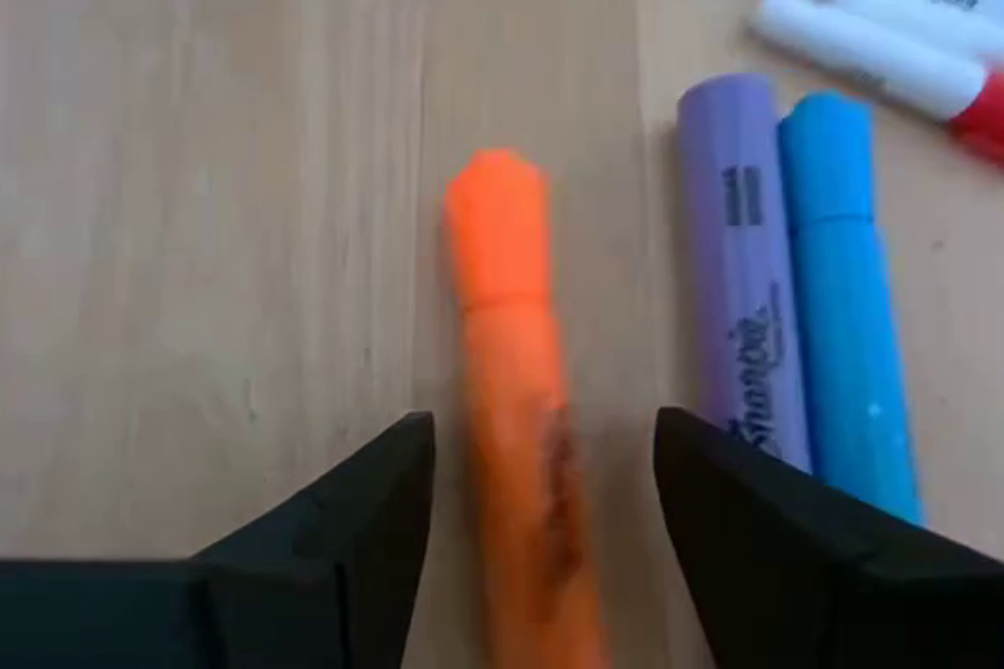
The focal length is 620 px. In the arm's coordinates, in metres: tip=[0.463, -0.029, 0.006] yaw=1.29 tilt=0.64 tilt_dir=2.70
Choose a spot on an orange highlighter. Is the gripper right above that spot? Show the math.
Orange highlighter: at (515, 421)
Going straight down, the gripper lands at: (540, 434)
Error right in the picture: about -0.006 m
Error up in the picture: about 0.001 m
Picture right, in the arm's axes = (cos(yaw), sin(yaw)) = (cos(1.29), sin(1.29)) = (0.277, 0.961)
Picture up, in the arm's axes = (-sin(yaw), cos(yaw)) = (-0.961, 0.277)
Move = error right * picture right + error up * picture up = -0.006 * (0.277, 0.961) + 0.001 * (-0.961, 0.277) = (-0.003, -0.005) m
New position = tip + move = (0.463, -0.029) + (-0.003, -0.005) = (0.460, -0.034) m
Length of the move = sqrt((-0.003)^2 + (-0.005)^2) = 0.006 m
Lined up (within 0.02 m)? 0.006 < 0.02, so yes
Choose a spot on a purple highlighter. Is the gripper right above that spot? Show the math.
Purple highlighter: at (735, 268)
Going straight down, the gripper lands at: (540, 434)
Error right in the picture: about 0.032 m
Error up in the picture: about 0.027 m
Picture right, in the arm's axes = (cos(yaw), sin(yaw)) = (cos(1.29), sin(1.29)) = (0.277, 0.961)
Picture up, in the arm's axes = (-sin(yaw), cos(yaw)) = (-0.961, 0.277)
Move = error right * picture right + error up * picture up = 0.032 * (0.277, 0.961) + 0.027 * (-0.961, 0.277) = (-0.017, 0.038) m
New position = tip + move = (0.463, -0.029) + (-0.017, 0.038) = (0.446, 0.009) m
Length of the move = sqrt((-0.017)^2 + 0.038^2) = 0.042 m
Lined up (within 0.02 m)? 0.042 >= 0.02, so no
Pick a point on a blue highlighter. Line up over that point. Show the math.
Blue highlighter: at (844, 295)
Going straight down, the gripper lands at: (540, 434)
Error right in the picture: about 0.052 m
Error up in the picture: about 0.023 m
Picture right, in the arm's axes = (cos(yaw), sin(yaw)) = (cos(1.29), sin(1.29)) = (0.277, 0.961)
Picture up, in the arm's axes = (-sin(yaw), cos(yaw)) = (-0.961, 0.277)
Move = error right * picture right + error up * picture up = 0.052 * (0.277, 0.961) + 0.023 * (-0.961, 0.277) = (-0.008, 0.056) m
New position = tip + move = (0.463, -0.029) + (-0.008, 0.056) = (0.455, 0.027) m
Length of the move = sqrt((-0.008)^2 + 0.056^2) = 0.057 m
Lined up before the move (within 0.02 m)? 0.057 >= 0.02, so no
